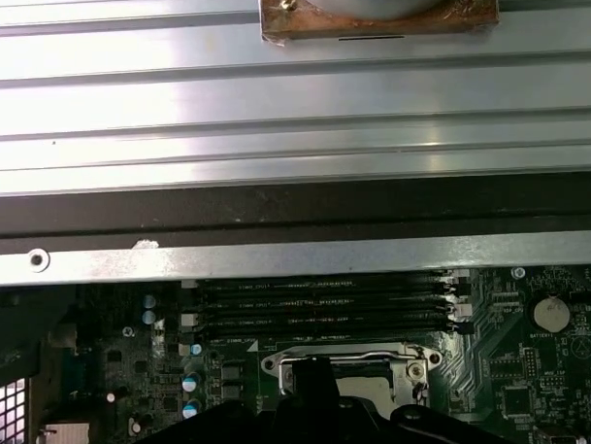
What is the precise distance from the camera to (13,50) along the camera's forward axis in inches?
10.44

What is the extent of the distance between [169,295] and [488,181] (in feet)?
0.633

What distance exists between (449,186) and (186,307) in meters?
0.171

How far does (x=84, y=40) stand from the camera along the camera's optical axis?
0.870 ft

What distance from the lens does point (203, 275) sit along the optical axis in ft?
0.254

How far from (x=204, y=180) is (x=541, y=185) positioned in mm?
214

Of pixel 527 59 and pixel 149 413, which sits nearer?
pixel 149 413

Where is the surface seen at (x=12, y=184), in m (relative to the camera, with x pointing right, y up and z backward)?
(-0.192, 0.026, -0.256)

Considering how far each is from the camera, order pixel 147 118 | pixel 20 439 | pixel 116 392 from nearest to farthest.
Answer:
pixel 20 439 → pixel 116 392 → pixel 147 118

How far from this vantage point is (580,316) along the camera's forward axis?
8.69 inches

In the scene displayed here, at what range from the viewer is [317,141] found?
0.262 metres

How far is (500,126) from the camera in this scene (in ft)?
0.859

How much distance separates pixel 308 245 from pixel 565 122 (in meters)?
0.268

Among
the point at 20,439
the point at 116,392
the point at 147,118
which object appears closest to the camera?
the point at 20,439

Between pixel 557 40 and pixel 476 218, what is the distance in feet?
0.870

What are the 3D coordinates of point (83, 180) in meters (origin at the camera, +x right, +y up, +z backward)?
(-0.144, 0.028, -0.258)

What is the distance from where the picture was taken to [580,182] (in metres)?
0.077

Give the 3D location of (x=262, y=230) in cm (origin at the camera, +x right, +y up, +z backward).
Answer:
(-0.7, -0.2, -7.8)

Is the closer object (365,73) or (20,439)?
(20,439)

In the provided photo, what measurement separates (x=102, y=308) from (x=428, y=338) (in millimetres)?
191

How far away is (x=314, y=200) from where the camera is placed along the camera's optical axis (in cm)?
7.7

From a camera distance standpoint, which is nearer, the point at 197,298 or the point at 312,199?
the point at 312,199

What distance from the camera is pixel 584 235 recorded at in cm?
7.7
